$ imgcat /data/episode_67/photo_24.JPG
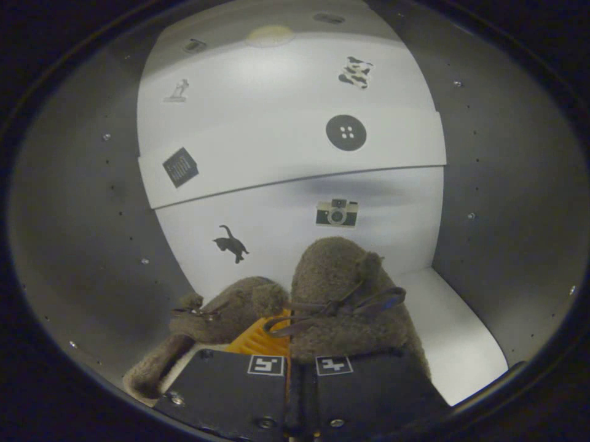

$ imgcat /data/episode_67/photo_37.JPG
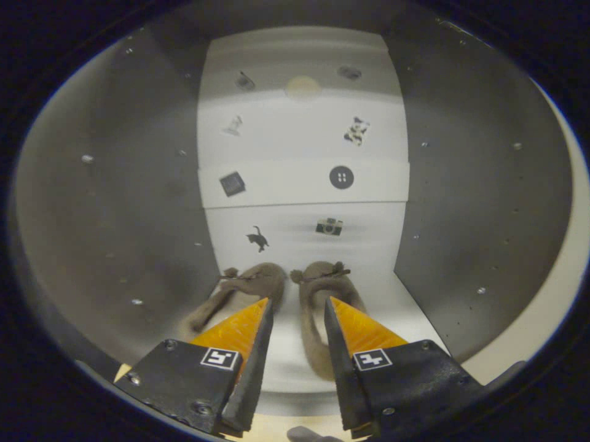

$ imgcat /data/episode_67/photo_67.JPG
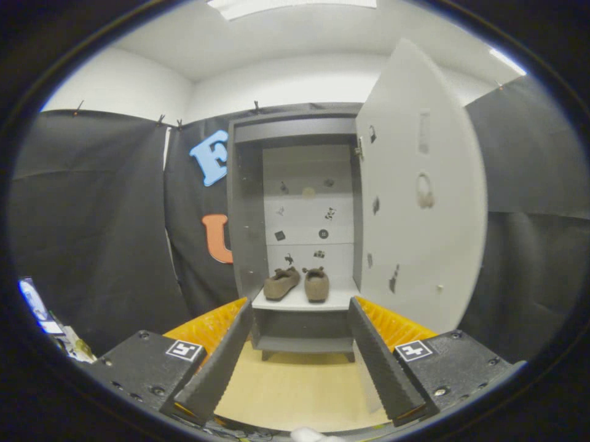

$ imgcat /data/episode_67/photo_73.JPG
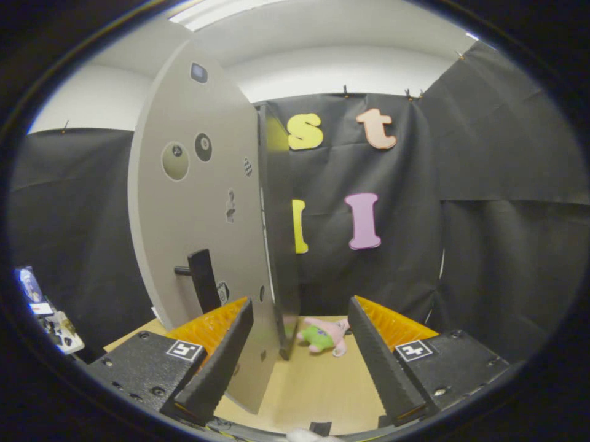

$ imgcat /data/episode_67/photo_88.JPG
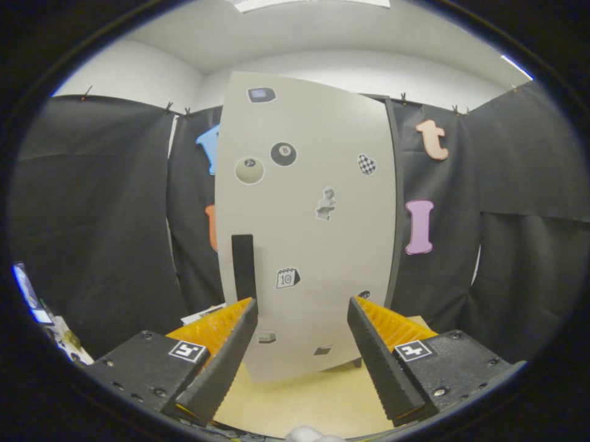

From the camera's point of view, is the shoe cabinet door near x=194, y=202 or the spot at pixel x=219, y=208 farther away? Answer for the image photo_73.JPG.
My answer is the spot at pixel x=219, y=208.
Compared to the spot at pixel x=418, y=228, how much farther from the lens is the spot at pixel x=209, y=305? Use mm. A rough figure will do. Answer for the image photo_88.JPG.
I'd say 139 millimeters.
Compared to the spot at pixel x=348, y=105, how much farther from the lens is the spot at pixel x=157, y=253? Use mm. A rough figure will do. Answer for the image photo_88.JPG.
Close to 587 millimeters.
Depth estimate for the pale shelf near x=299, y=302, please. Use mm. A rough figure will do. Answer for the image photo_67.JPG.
Its depth is about 585 millimeters.
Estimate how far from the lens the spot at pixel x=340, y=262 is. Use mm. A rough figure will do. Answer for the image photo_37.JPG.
Maybe 356 millimeters.
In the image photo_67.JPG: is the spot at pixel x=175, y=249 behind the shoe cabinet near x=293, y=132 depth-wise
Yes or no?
Yes
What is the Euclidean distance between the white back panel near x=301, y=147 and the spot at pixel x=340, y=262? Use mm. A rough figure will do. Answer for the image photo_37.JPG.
Somewhere around 238 millimeters.
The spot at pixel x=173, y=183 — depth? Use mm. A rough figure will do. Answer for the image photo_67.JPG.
Estimated at 1061 millimeters.
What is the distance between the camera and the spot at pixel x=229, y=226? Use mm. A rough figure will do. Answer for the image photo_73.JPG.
Depth: 344 millimeters.
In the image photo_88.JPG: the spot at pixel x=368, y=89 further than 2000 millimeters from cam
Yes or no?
No
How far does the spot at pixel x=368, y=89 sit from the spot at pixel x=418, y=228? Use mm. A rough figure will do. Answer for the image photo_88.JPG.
Around 982 millimeters.
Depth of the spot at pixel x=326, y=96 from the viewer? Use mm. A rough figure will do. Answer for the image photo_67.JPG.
About 1014 millimeters from the camera.
